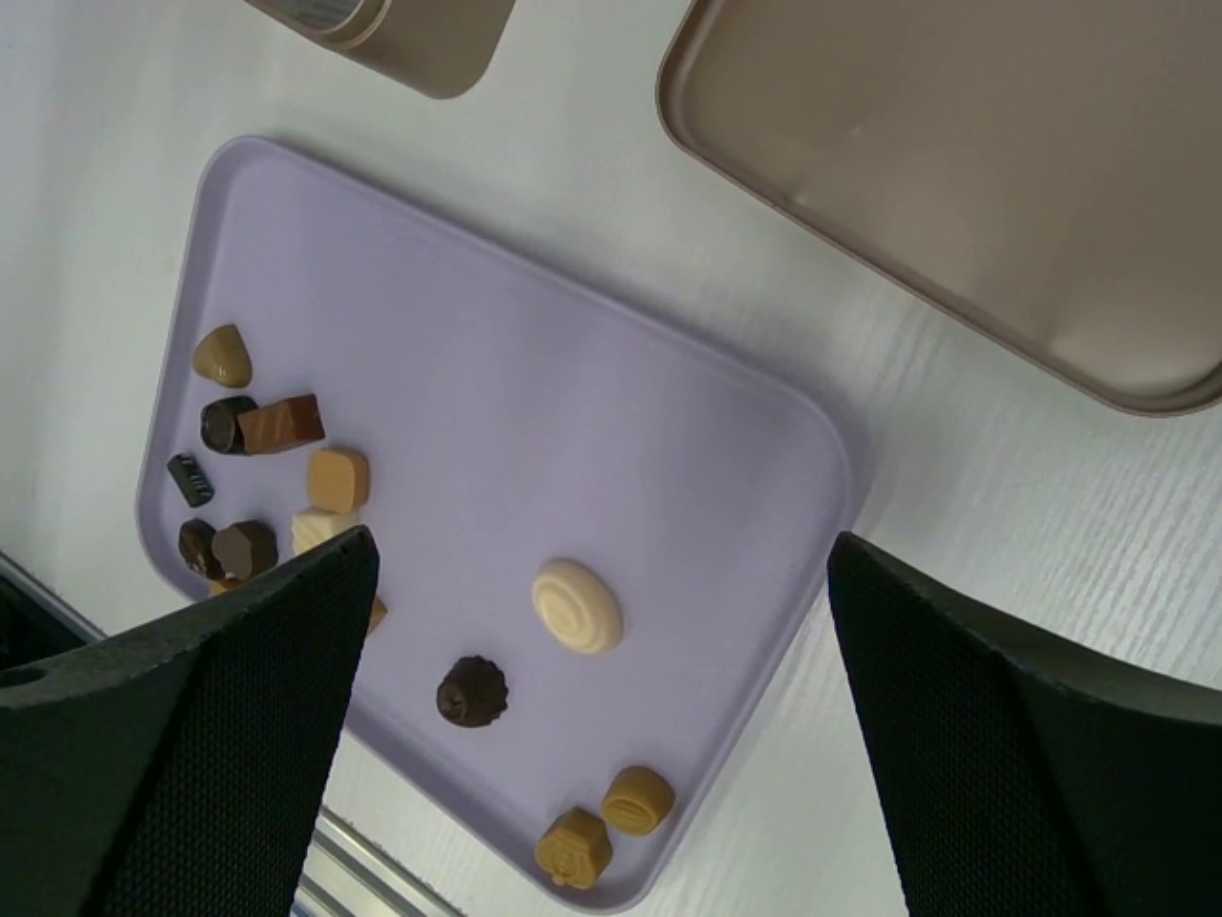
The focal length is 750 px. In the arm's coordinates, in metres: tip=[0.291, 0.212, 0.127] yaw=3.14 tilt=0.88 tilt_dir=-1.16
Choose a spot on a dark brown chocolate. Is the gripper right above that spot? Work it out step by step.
Dark brown chocolate: pixel (472, 696)
Where the gripper would land: (753, 484)
Gap right in the picture ≈ -0.108 m
Gap up in the picture ≈ -0.090 m
Picture right, in the arm's axes = (cos(yaw), sin(yaw)) = (cos(3.14), sin(3.14)) = (-1.000, 0.002)
Picture up, in the arm's axes = (-sin(yaw), cos(yaw)) = (-0.002, -1.000)
Move = gap right * picture right + gap up * picture up = -0.108 * (-1.000, 0.002) + (-0.090) * (-0.002, -1.000) = (0.108, 0.090) m
New position = tip + move = (0.291, 0.212) + (0.108, 0.090) = (0.399, 0.302) m
Length of the move = sqrt(0.108^2 + 0.090^2) = 0.141 m
Lined up (within 0.02 m)? 0.141 >= 0.02, so no
